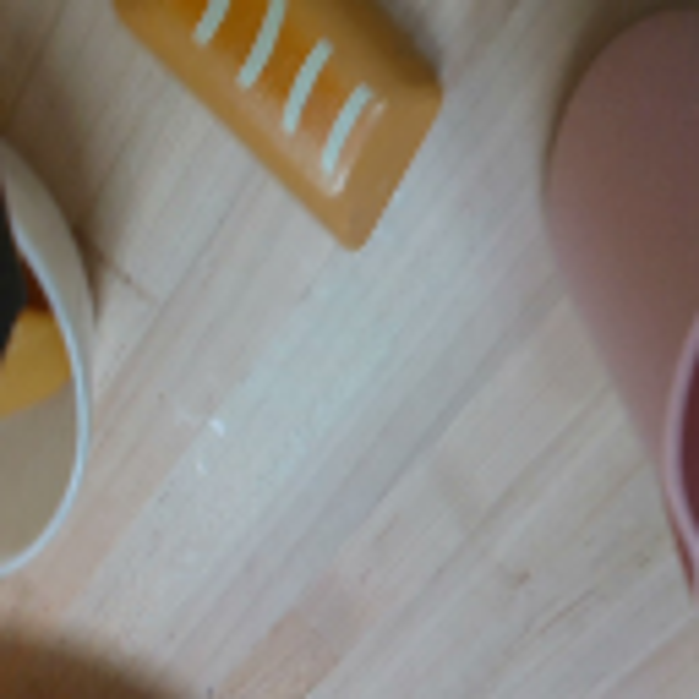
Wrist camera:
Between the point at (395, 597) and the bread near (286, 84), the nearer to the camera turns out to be the bread near (286, 84).
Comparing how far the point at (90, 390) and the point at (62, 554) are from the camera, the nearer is the point at (90, 390).
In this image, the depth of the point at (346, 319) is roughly 251 mm.
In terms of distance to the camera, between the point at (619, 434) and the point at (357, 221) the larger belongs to the point at (619, 434).
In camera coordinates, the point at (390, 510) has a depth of 285 mm.
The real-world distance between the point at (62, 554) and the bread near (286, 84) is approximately 189 mm.
